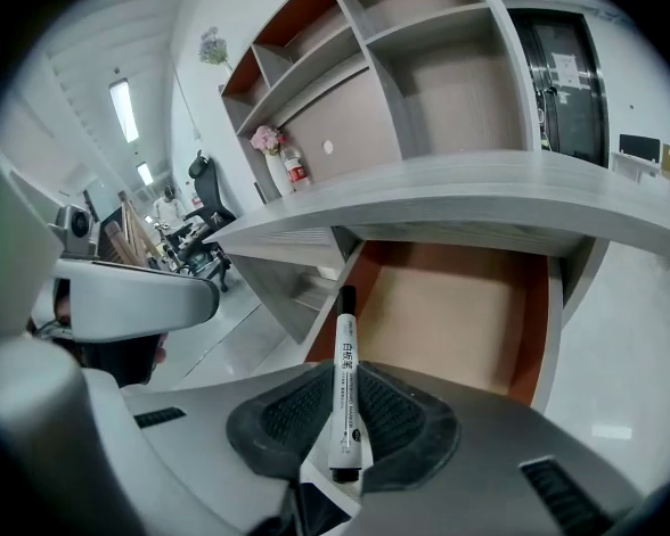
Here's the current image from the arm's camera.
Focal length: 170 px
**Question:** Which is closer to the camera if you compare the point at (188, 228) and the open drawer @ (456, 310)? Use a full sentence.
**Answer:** The point at (188, 228) and the open drawer @ (456, 310) differ in depth, and the closer of them is the open drawer @ (456, 310).

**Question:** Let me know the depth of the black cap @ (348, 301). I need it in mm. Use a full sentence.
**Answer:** Relative to the camera, the black cap @ (348, 301) sits at a depth of 143 mm.

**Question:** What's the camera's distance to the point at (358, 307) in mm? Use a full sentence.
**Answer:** The photo places the point at (358, 307) at a depth of 201 mm.

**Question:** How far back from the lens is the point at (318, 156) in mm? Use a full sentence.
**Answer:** The distance between the lens and the point at (318, 156) is 597 mm.

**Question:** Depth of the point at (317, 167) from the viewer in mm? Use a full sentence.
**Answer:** The z-distance from the camera to the point at (317, 167) is 634 mm.

